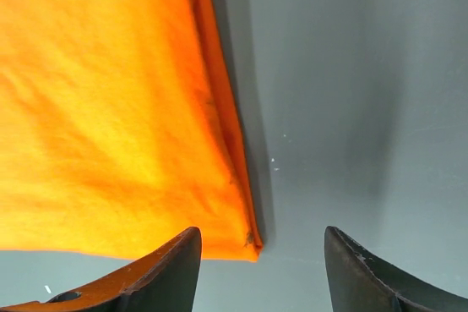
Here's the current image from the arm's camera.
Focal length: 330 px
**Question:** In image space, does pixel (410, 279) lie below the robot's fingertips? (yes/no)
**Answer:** Yes.

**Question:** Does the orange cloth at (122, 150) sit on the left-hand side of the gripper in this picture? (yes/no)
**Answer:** yes

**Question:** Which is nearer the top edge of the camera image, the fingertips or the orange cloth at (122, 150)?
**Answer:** The orange cloth at (122, 150) is closer to the top edge than the fingertips.

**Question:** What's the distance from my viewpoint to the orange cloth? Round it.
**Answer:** 0.18 meters from the camera.

